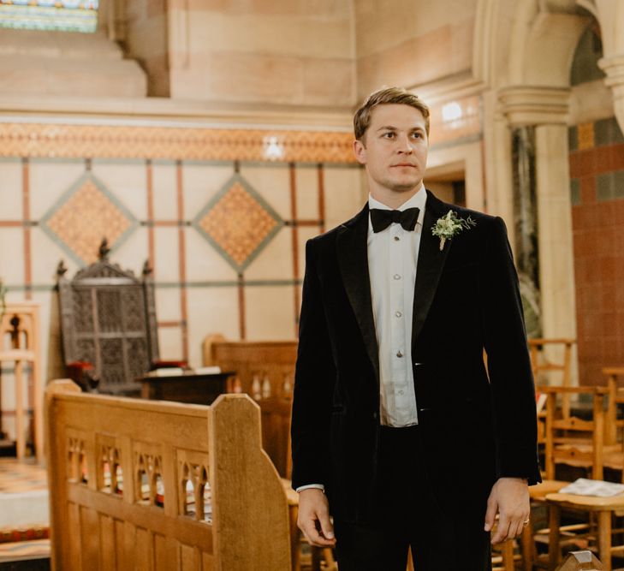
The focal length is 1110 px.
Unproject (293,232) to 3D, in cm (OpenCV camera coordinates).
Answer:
(-18, -52, 1078)

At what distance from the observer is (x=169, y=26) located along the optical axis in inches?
408

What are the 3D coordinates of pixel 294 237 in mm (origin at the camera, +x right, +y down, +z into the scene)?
(-175, -467, 10781)

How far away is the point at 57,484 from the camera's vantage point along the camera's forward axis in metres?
5.43

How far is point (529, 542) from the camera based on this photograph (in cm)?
551

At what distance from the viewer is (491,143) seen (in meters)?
9.18

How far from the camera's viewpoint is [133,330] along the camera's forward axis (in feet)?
32.4

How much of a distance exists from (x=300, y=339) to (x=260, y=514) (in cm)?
143

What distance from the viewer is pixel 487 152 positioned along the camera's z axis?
9.23 meters

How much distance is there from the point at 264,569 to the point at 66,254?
22.1 ft

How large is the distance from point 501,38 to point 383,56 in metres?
1.75

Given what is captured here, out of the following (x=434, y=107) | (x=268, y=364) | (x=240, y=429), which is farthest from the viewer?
(x=434, y=107)

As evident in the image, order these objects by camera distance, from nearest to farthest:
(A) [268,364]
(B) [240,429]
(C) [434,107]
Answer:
(B) [240,429] < (A) [268,364] < (C) [434,107]

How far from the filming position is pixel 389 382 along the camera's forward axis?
229cm

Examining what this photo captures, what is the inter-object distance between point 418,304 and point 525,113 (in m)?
7.00

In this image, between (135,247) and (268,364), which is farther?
(135,247)

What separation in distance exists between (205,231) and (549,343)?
11.5ft

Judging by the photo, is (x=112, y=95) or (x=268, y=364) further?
(x=112, y=95)

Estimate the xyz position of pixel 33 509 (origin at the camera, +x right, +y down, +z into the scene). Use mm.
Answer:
(-1739, 1402, 6910)

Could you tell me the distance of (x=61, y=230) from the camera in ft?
32.7

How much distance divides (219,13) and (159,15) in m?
0.57

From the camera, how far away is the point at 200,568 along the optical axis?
386 cm

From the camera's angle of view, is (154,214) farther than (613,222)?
Yes
